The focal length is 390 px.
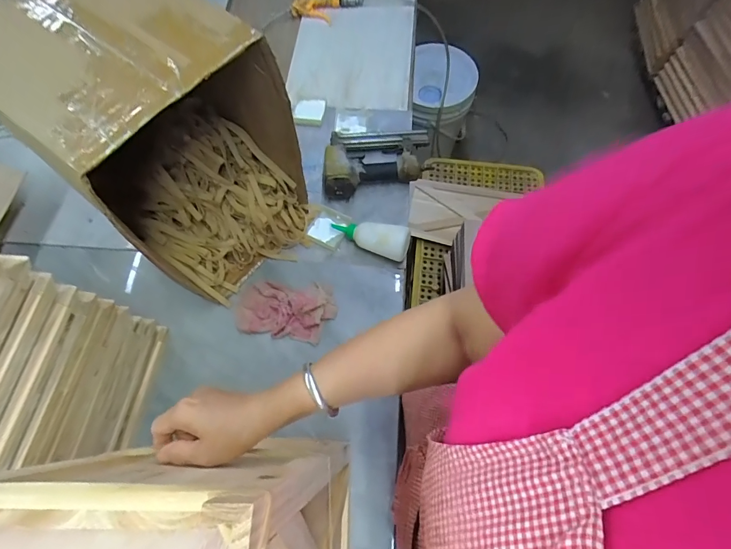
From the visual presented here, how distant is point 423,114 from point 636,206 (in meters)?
1.25

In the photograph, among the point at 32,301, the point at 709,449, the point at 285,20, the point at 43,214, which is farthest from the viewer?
the point at 285,20

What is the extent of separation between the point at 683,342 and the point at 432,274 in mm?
990

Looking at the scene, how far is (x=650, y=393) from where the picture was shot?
0.16 metres

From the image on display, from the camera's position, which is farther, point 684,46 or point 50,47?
point 684,46

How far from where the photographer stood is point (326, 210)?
77.2 centimetres

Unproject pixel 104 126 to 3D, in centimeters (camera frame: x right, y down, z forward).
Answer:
(-25.5, -14.4, 37.8)

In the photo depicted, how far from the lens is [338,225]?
756 millimetres

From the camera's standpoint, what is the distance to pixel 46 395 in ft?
1.52

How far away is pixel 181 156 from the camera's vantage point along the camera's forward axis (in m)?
0.63

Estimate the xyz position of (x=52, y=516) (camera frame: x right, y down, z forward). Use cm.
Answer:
(-17.6, 13.6, 21.7)

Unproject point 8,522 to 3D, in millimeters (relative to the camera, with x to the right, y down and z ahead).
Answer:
(-200, 139, 217)

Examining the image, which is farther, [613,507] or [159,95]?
[159,95]

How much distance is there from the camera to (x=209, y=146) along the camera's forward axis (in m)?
0.63

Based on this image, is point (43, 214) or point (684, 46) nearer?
point (43, 214)

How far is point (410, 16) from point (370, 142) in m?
0.45

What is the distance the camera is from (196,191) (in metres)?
0.65

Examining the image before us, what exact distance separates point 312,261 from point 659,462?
0.64 m

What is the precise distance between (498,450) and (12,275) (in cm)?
49.0

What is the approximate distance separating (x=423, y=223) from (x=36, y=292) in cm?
93.7

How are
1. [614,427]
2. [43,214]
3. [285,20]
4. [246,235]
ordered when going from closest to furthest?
1. [614,427]
2. [246,235]
3. [43,214]
4. [285,20]

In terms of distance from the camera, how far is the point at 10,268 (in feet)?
1.32

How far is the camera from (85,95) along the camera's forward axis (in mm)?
396
